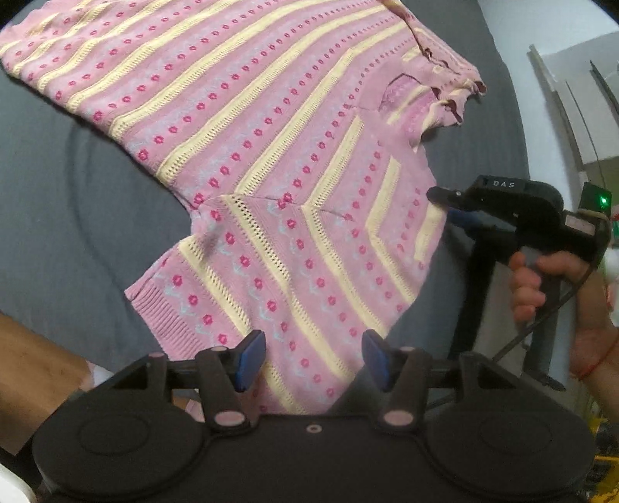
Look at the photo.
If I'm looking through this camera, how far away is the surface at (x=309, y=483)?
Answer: 4.1 centimetres
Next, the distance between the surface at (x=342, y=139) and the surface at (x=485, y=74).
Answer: 52.1 centimetres
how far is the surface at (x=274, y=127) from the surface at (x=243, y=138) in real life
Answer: 2.9 centimetres
